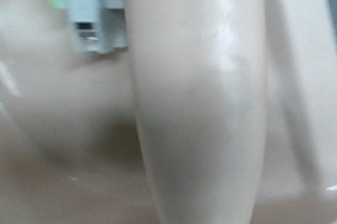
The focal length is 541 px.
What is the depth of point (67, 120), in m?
0.211
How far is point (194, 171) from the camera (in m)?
0.148
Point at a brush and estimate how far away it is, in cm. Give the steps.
Location: (201, 110)
Opposite edges: (145, 167), (263, 159)
Apparent size = sqrt((263 - 145)**2 + (167 - 159)**2) = 118 px
Physical size ~ 3.4 cm
Distance = focal length * physical size / apparent size = 541 * 3.4 / 118 = 15.6 cm
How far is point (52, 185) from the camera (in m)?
0.212
